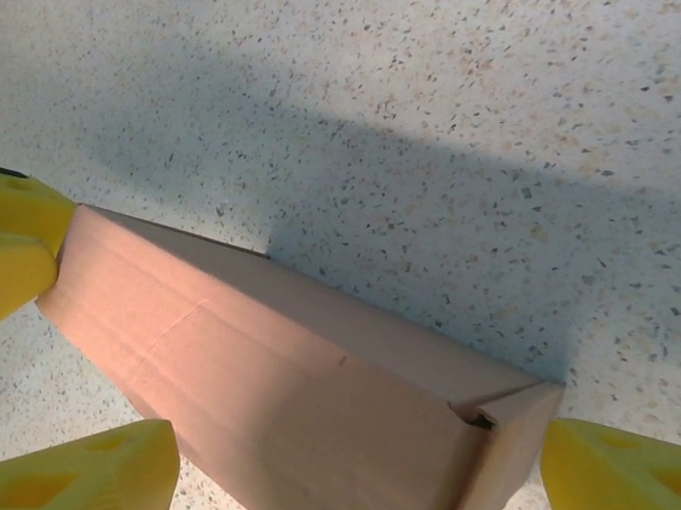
Operator: Which would the camera see as farther away: the surface at x=286, y=492 or the surface at x=351, y=77? Reply in plain English.
Robot: Comparing how far the surface at x=286, y=492 and the surface at x=351, y=77 are from the camera, the farther is the surface at x=351, y=77.
Operator: Let me know the depth of the surface at x=495, y=329. Use centimeters. Reply in plain English.
Robot: The surface at x=495, y=329 appears at a camera distance of 18.0 centimeters.
Operator: Looking at this photo, what's the depth of the surface at x=498, y=208? Use centimeters. Reply in plain English.
Robot: Relative to the camera, the surface at x=498, y=208 sits at a depth of 18.7 centimeters.
Operator: Find the depth of the surface at x=121, y=376. Use centimeters. Reply in plain English.
Robot: The distance between the lens and the surface at x=121, y=376 is 13.4 centimeters.
Operator: Does the camera see the surface at x=91, y=444 at a greater distance than the surface at x=109, y=346?
Robot: no
